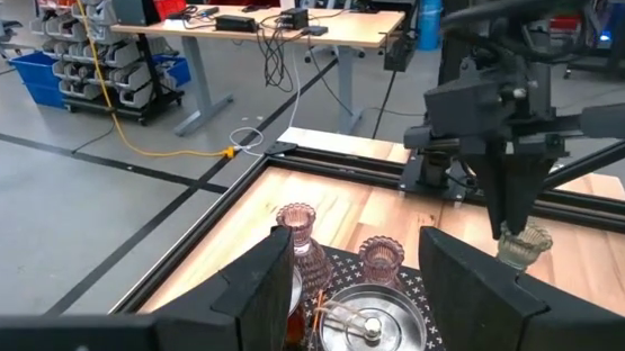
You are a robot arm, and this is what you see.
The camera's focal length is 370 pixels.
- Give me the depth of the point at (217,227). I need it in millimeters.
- around 700 mm
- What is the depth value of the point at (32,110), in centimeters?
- around 401.7 cm
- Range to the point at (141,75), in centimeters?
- around 359.5 cm
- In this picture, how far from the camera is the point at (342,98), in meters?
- around 3.043 m
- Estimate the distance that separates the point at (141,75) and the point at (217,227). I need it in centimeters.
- around 341.8 cm
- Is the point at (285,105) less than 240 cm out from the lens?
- no
